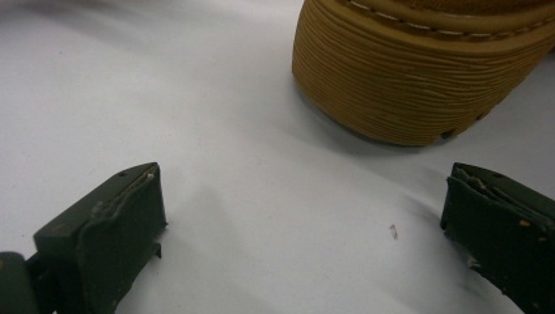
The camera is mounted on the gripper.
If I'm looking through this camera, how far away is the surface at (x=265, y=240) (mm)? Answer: 93
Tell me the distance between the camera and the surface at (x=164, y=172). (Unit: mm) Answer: 110
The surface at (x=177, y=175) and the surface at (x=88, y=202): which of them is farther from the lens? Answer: surface at (x=177, y=175)
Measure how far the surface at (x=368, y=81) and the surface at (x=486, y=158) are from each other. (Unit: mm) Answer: 61
